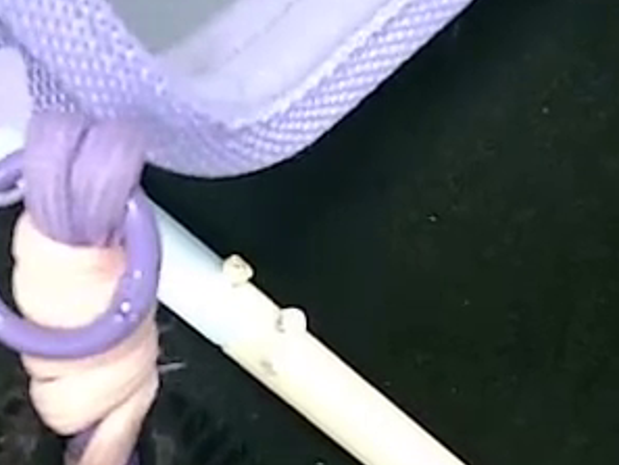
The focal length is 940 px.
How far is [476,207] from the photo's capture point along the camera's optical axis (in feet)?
0.580

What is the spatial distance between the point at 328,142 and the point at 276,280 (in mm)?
26

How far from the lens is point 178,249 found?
0.156m

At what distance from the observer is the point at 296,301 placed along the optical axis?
0.569ft

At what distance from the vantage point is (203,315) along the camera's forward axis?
159 millimetres

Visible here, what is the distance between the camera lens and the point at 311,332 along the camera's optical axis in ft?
0.576

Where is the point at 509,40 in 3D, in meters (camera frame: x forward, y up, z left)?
(0.170, 0.032, -0.033)

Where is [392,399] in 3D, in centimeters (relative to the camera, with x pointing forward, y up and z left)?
(18.3, -3.2, -1.6)

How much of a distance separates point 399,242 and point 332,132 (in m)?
0.024

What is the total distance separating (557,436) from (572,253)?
0.037 metres

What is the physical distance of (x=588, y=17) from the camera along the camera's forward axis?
0.173 metres

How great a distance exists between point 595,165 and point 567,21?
0.026 m

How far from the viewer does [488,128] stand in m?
0.173

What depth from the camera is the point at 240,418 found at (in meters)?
0.177

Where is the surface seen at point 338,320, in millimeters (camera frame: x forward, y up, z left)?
(176, -16, -5)

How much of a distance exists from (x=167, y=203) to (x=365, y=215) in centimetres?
3.6

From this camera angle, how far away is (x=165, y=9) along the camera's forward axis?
14.5cm

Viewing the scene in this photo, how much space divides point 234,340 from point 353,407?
0.086 feet
